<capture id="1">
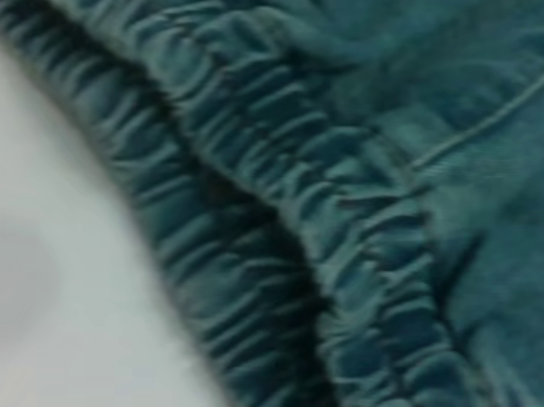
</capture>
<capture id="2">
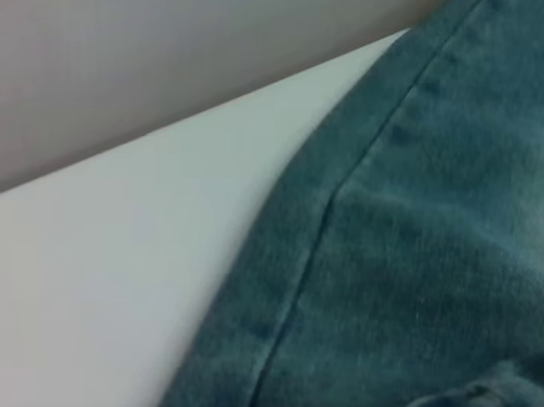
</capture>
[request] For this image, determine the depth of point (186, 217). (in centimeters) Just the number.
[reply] 27
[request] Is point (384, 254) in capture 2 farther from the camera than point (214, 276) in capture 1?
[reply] Yes.
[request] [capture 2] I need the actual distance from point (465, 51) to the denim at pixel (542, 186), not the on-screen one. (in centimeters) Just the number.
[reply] 6
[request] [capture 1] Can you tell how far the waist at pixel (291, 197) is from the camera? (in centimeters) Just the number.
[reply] 23
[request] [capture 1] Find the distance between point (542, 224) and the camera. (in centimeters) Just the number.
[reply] 28
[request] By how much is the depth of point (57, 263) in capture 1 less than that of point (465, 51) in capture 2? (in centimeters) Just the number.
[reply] 10
